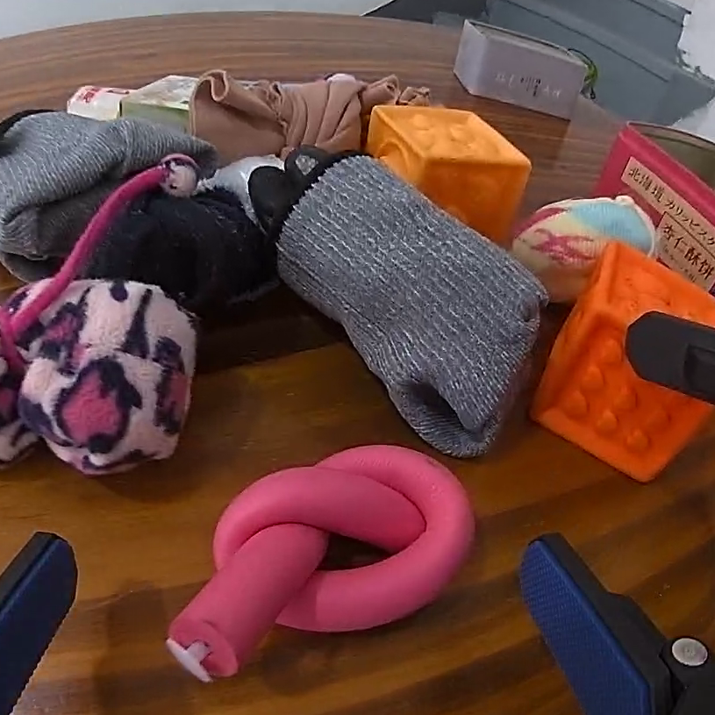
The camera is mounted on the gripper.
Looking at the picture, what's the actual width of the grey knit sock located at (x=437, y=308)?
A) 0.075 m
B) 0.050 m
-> B) 0.050 m
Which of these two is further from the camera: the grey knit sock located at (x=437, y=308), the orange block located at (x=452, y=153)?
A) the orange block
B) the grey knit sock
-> A) the orange block
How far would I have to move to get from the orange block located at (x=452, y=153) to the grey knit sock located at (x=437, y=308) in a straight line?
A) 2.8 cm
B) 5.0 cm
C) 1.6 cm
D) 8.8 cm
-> D) 8.8 cm
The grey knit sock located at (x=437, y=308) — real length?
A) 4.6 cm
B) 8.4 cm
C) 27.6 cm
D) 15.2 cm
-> B) 8.4 cm
